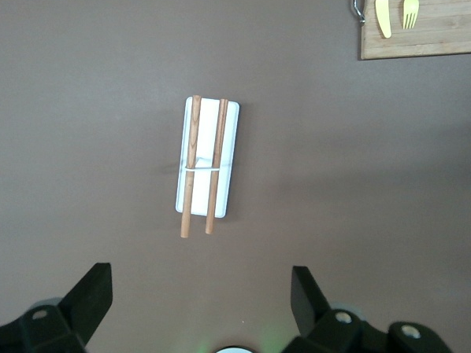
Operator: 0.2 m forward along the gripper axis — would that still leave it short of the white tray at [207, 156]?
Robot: Yes
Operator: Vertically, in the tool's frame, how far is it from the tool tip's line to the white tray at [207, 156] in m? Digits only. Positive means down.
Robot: -0.047
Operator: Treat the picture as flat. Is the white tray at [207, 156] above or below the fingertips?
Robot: Above
